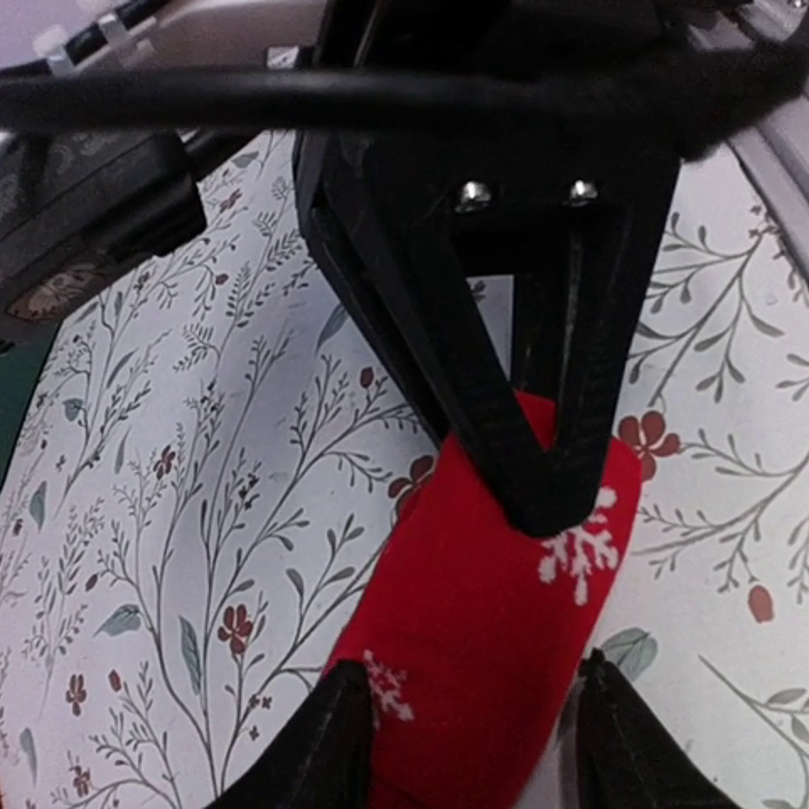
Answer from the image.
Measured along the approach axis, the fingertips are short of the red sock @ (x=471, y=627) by 0.008 metres.
